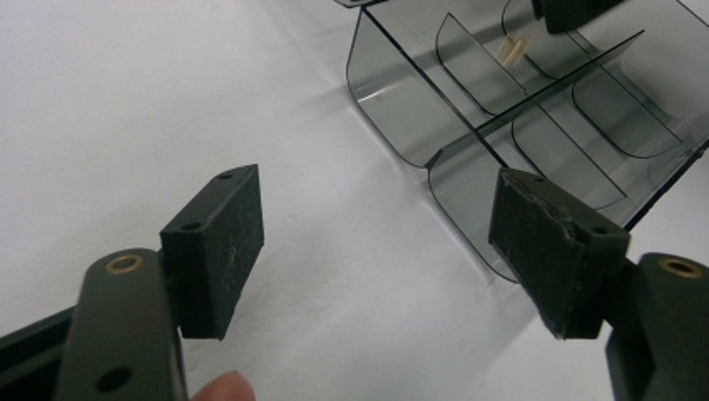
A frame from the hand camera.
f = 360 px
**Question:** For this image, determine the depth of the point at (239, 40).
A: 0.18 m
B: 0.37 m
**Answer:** A

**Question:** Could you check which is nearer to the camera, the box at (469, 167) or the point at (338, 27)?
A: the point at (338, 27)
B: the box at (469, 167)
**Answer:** B

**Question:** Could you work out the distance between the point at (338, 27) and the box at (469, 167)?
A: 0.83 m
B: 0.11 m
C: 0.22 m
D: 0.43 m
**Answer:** B

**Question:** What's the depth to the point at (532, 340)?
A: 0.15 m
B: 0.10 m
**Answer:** A

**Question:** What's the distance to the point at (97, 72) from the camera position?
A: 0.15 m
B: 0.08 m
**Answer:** A

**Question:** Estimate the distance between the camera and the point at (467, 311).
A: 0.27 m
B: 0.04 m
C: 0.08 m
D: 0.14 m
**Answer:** D

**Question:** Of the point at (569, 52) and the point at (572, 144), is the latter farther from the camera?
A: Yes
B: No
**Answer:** B

